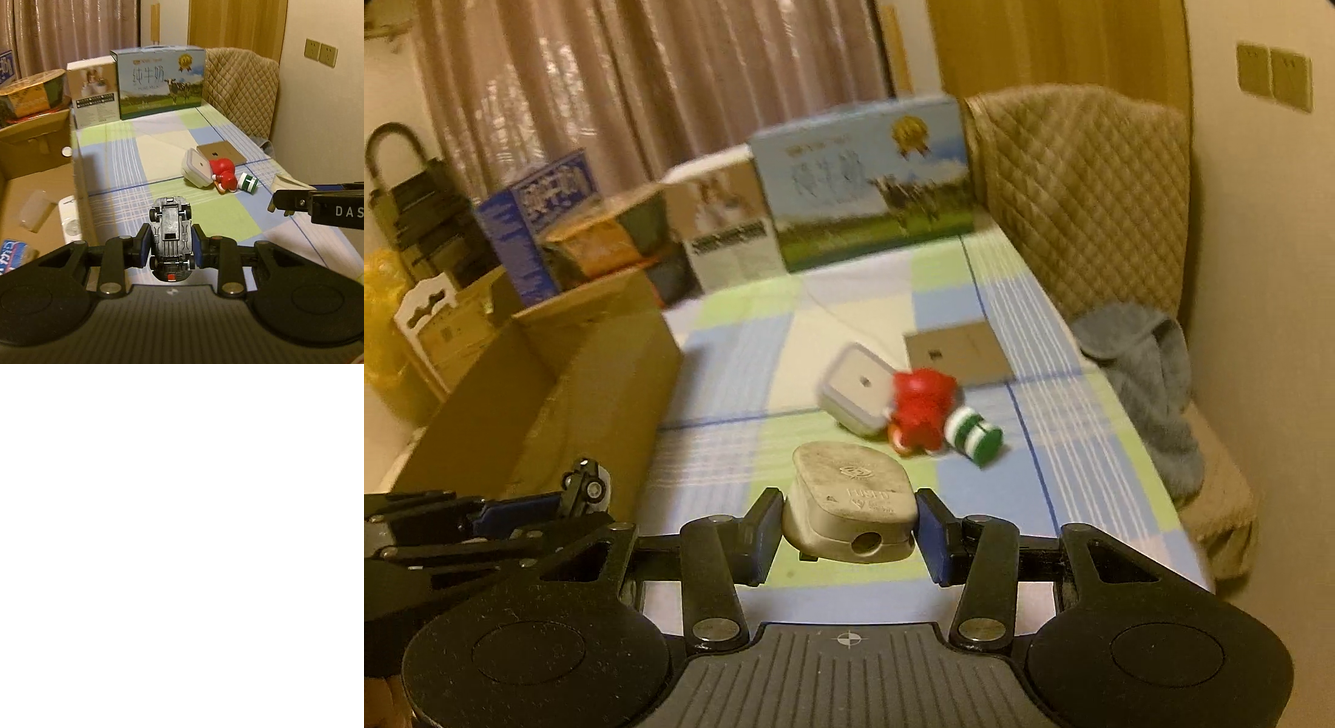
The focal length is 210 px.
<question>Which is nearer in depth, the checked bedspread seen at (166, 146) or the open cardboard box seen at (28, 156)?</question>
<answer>open cardboard box</answer>
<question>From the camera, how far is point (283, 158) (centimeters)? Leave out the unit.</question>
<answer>102.1</answer>
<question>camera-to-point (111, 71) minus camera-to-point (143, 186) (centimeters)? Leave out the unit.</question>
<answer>8.1</answer>
